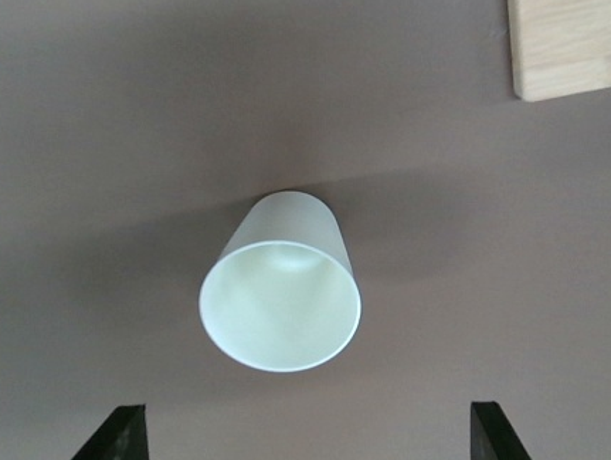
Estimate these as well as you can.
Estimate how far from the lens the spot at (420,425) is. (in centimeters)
40.0 cm
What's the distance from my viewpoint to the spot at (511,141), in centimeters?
30.1 cm
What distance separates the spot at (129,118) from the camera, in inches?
12.0 in
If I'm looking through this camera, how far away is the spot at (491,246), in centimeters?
33.1 cm
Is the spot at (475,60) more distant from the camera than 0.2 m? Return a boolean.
true
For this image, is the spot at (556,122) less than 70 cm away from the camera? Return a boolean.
true
